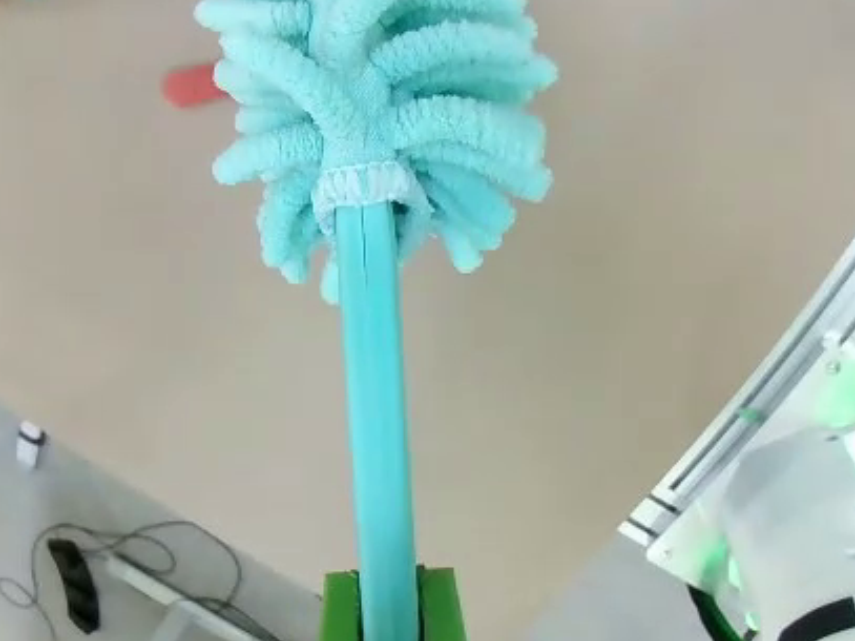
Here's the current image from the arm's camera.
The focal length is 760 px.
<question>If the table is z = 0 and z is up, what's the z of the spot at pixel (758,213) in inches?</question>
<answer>Measured up from the table, the spot at pixel (758,213) is at 0.0 inches.</answer>
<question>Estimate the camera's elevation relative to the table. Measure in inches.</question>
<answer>The lens's height over the table is 14.7 inches.</answer>
